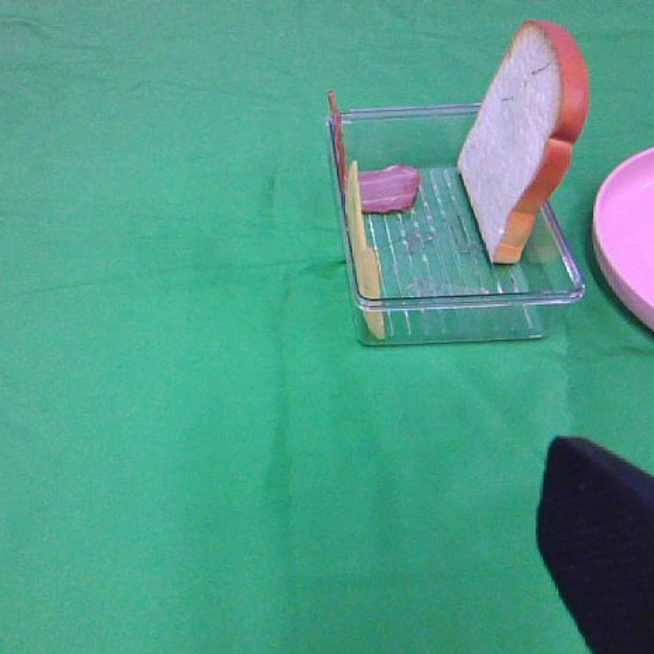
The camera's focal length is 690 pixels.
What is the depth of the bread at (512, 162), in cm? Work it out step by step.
Actual size ≈ 13.5 cm
Edge pixels: (482, 233), (569, 32)
Size in pixels = sqrt((569 - 482)^2 + (233 - 32)^2) = 219 px
Distance = focal length * actual size / size in pixels = 690 * 13.5 / 219 = 42.5 cm
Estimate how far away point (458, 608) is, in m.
0.339
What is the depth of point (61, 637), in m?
0.335
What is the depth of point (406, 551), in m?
0.357
